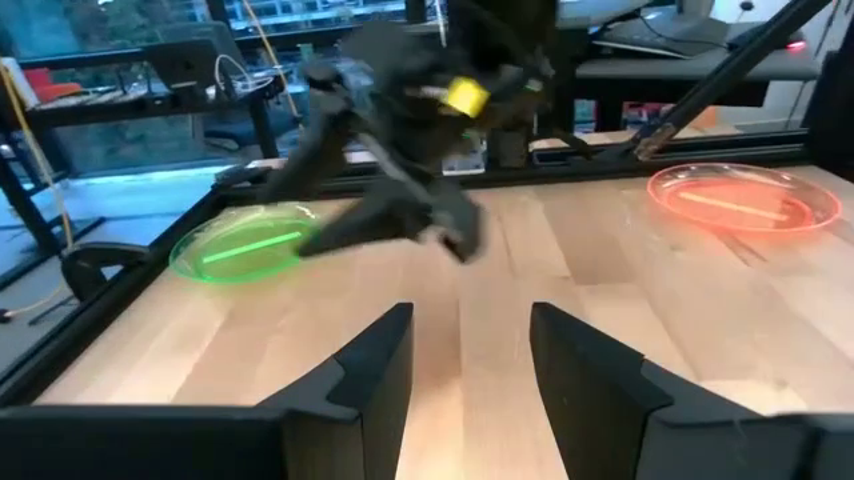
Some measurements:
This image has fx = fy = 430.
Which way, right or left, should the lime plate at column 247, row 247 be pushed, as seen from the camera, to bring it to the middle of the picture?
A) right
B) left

A

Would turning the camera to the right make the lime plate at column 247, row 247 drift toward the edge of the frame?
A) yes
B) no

A

